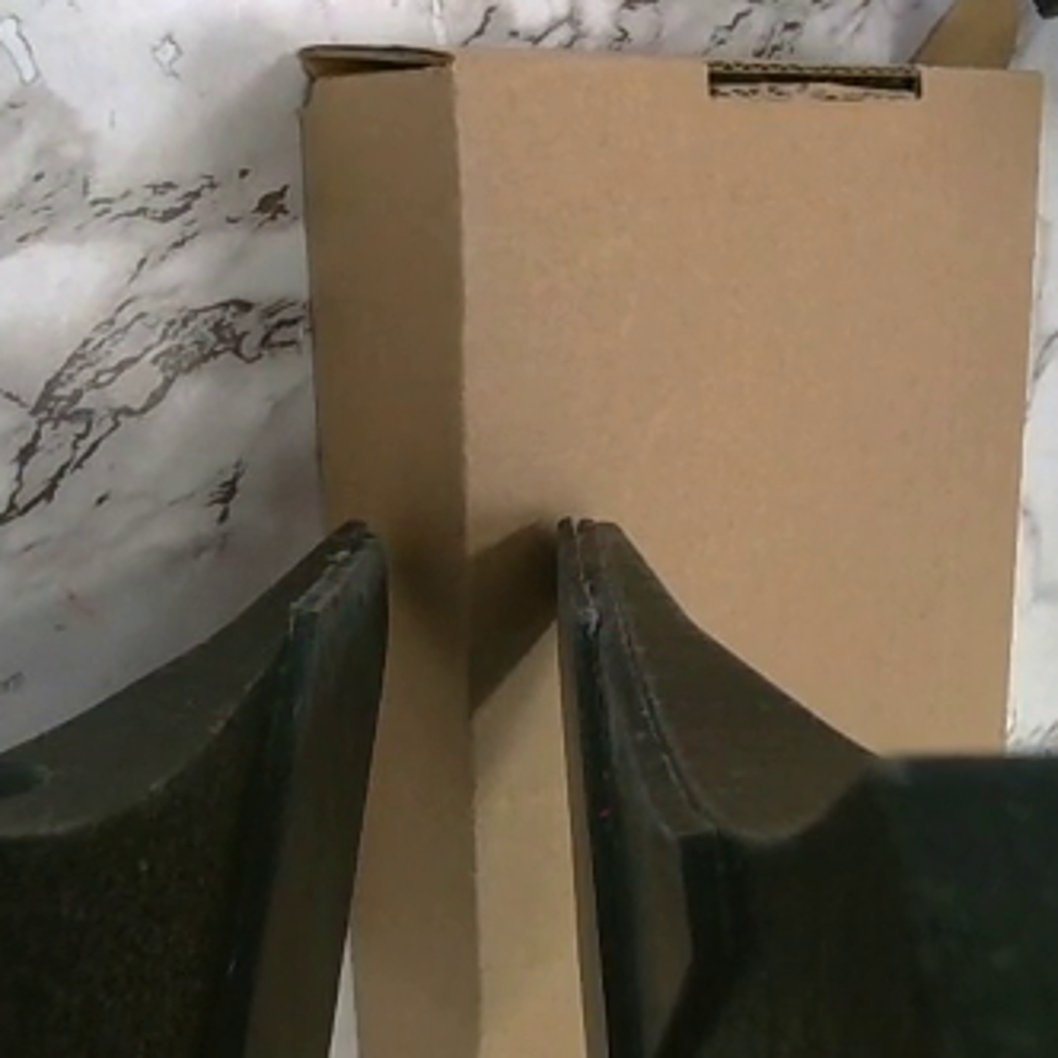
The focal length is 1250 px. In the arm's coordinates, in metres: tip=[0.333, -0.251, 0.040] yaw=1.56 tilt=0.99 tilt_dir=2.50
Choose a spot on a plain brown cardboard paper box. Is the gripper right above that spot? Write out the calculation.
Plain brown cardboard paper box: pixel (693, 304)
Spot straight below the gripper: (470, 548)
Error right in the image ≈ 0.029 m
Error up in the image ≈ 0.027 m
Image right, in the arm's axes = (cos(yaw), sin(yaw)) = (cos(1.56), sin(1.56)) = (0.011, 1.000)
Image up, in the arm's axes = (-sin(yaw), cos(yaw)) = (-1.000, 0.011)
Move = error right · image right + error up · image up = 0.029 · (0.011, 1.000) + 0.027 · (-1.000, 0.011) = (-0.027, 0.029) m
Target = tip + move = (0.333, -0.251) + (-0.027, 0.029) = (0.306, -0.222) m
Distance to move = √((-0.027)² + 0.029²) = 0.040 m
Lined up (within 0.02 m)? 0.040 ≥ 0.02, so no
